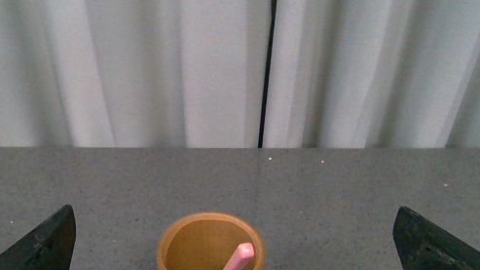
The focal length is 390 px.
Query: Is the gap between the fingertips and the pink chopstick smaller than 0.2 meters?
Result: yes
